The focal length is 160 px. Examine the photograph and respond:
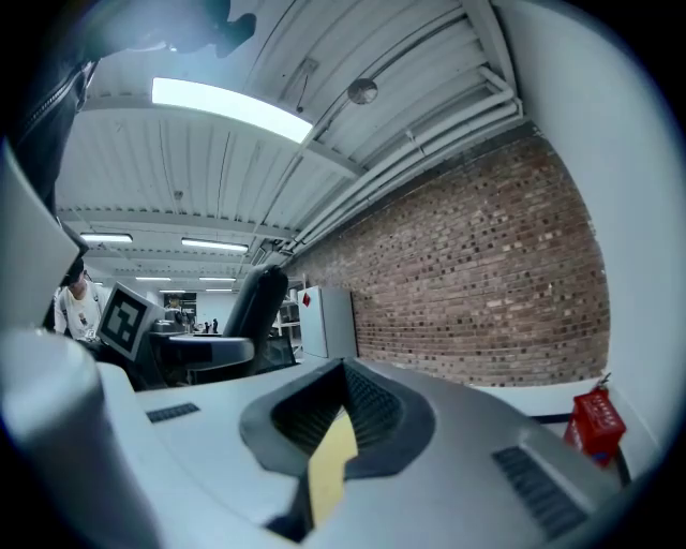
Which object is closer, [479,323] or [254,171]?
[479,323]

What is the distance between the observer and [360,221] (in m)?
2.186

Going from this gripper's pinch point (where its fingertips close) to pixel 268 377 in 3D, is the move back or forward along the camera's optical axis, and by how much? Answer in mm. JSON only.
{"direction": "back", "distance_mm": 28}

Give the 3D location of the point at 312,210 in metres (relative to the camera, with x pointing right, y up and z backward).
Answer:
(-0.562, 1.122, -2.605)

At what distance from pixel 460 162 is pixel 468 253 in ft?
3.033

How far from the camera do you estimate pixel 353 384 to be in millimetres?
94

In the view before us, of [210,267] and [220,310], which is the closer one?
[210,267]

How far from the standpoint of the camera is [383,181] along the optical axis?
1.585 m

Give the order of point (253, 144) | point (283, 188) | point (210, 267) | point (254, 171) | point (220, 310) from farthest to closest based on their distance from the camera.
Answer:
point (220, 310) > point (210, 267) > point (283, 188) > point (254, 171) > point (253, 144)

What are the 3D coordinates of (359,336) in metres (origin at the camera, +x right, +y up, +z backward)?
(0.191, -0.809, -2.112)

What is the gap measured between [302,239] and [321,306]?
1474mm

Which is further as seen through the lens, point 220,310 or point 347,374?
point 220,310

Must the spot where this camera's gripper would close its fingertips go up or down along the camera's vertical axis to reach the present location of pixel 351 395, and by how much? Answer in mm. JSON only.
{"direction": "down", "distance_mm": 25}

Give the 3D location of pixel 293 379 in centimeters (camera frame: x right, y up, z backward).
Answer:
(-3.0, -5.8, -8.1)

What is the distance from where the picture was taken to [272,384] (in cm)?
7.4

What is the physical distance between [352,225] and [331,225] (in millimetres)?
325

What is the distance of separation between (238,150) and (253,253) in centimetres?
287.1

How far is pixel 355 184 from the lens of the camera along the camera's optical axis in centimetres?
165.6

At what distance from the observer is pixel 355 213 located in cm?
225.3

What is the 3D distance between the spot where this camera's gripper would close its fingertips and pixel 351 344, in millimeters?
2088

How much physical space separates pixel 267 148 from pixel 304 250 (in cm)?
216.3

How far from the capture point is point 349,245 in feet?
7.632

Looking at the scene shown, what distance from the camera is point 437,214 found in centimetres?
141.1

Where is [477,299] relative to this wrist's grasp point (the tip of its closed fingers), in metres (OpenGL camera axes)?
(1.125, -0.143, -1.034)

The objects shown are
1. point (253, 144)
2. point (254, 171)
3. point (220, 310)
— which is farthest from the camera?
point (220, 310)

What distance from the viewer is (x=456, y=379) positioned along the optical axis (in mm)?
1190

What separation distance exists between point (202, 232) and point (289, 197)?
178.0 centimetres
